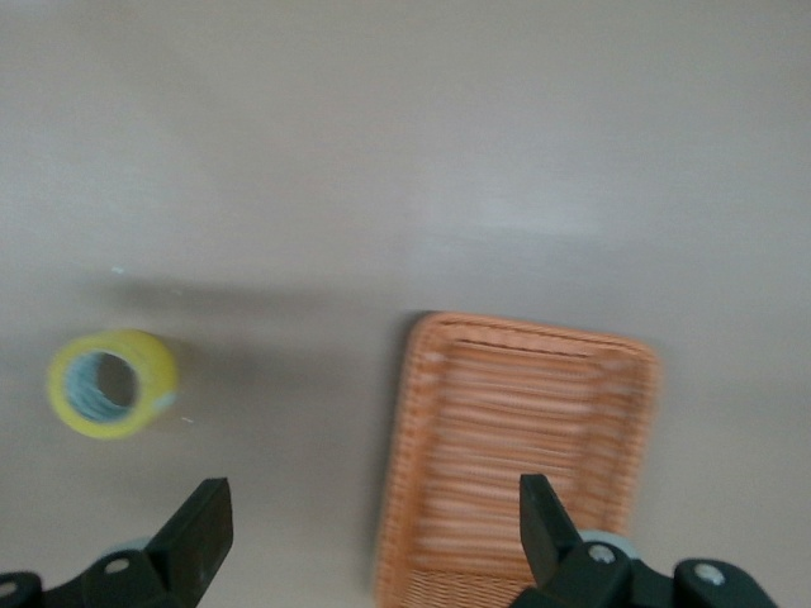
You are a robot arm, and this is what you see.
Question: For the next grasp on the basket located at column 520, row 442, shift left or shift right?
Answer: right

Question: how far ahead along the gripper direction is the basket located at column 520, row 442
Measure in inches. Number only.
Answer: 14.4

